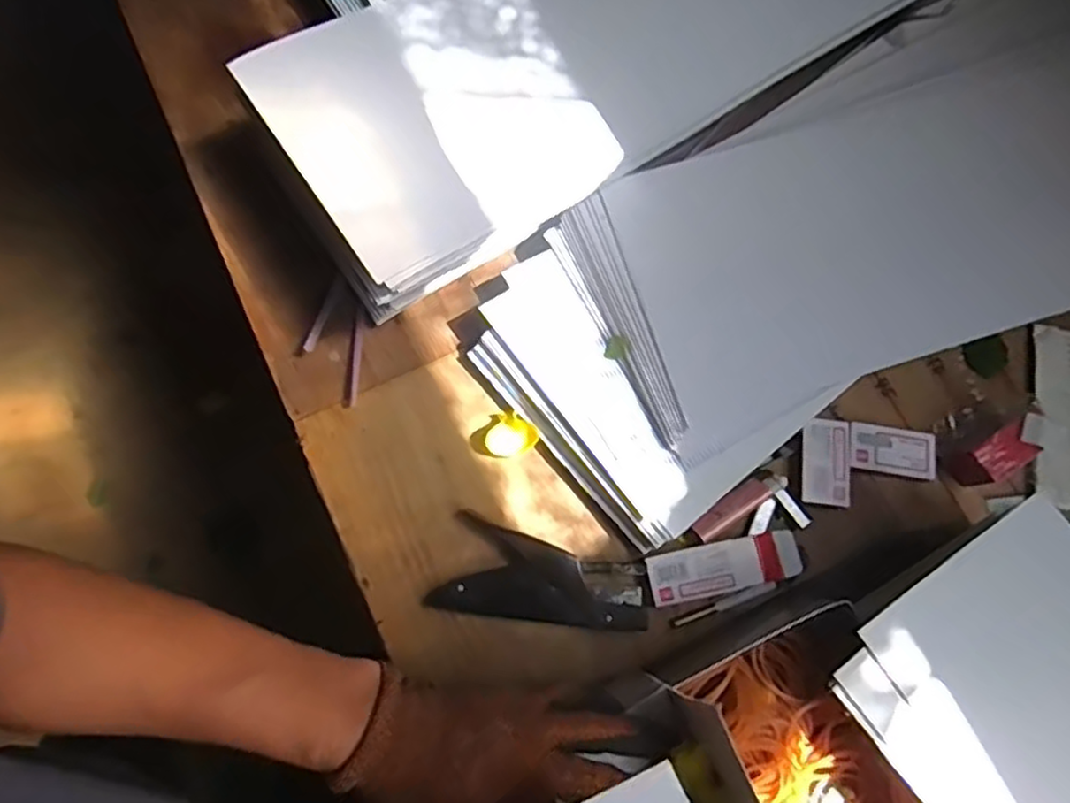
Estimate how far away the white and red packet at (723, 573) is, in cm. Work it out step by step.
Opposite edges: (649, 584), (799, 552)
True size ≈ 11.6 cm
Size in pixels = √((799 − 649)² + (584 − 552)²) = 153 px
Focal length ≈ 700 px
Depth = focal length × true size ÷ size in pixels = 700 × 11.6 ÷ 153 = 53.1 cm
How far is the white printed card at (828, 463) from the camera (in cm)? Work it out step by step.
Opposite edges: (825, 419), (825, 506)
True size ≈ 6.8 cm
Size in pixels = 506 − 419 = 87 px
Depth = focal length × true size ÷ size in pixels = 700 × 6.8 ÷ 87 = 54.7 cm
